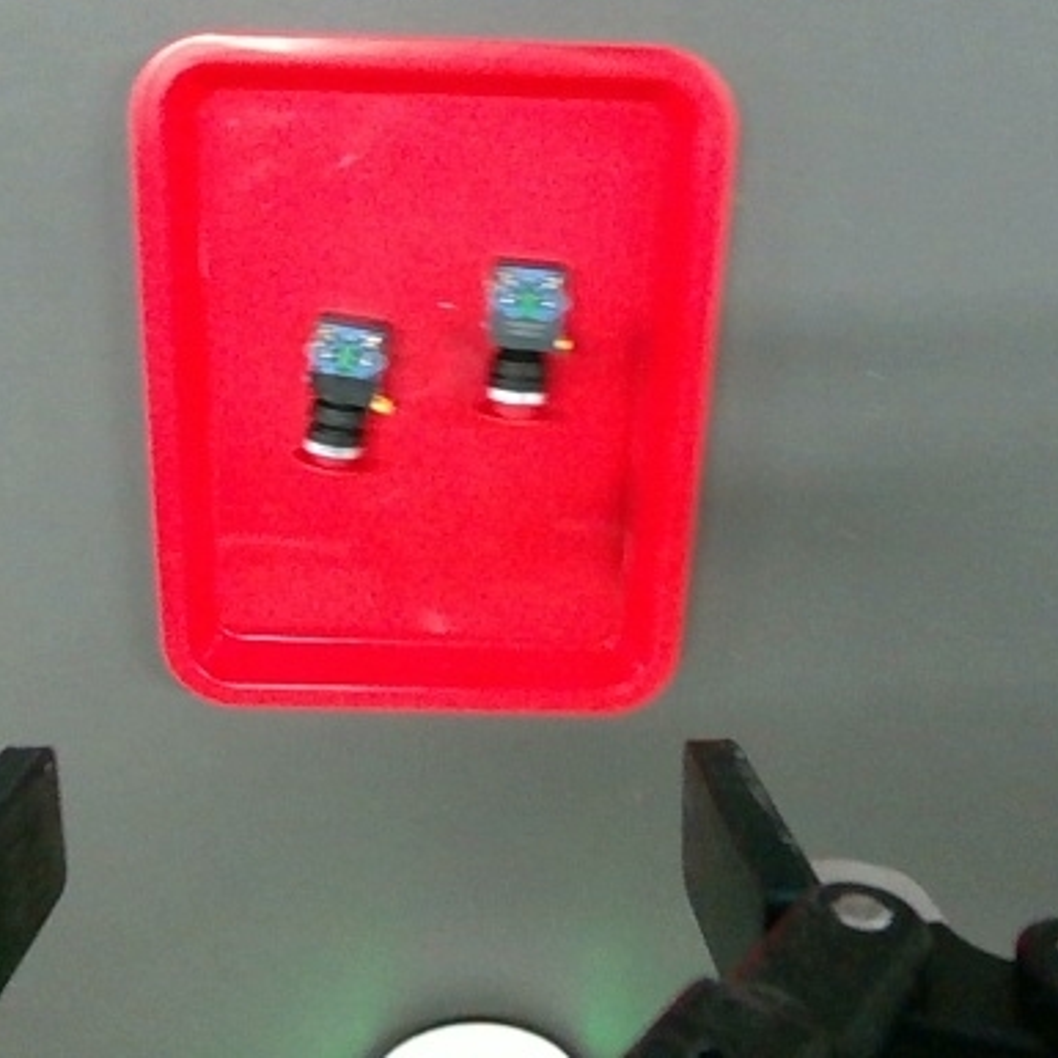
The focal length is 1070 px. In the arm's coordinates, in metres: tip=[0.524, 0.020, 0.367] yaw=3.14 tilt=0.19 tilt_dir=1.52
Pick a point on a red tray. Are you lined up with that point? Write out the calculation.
Red tray: at (493, 564)
Where the gripper would land: (427, 331)
Gap right in the picture ≈ 0.031 m
Gap up in the picture ≈ -0.124 m
Picture right, in the arm's axes = (cos(yaw), sin(yaw)) = (cos(3.14), sin(3.14)) = (-1.000, 0.002)
Picture up, in the arm's axes = (-sin(yaw), cos(yaw)) = (-0.002, -1.000)
Move = gap right × picture right + gap up × picture up = 0.031 × (-1.000, 0.002) + (-0.124) × (-0.002, -1.000) = (-0.031, 0.124) m
New position = tip + move = (0.524, 0.020) + (-0.031, 0.124) = (0.493, 0.144) m
Length of the move = √((-0.031)² + 0.124²) = 0.128 m
Lined up (within 0.02 m)? 0.128 ≥ 0.02, so no
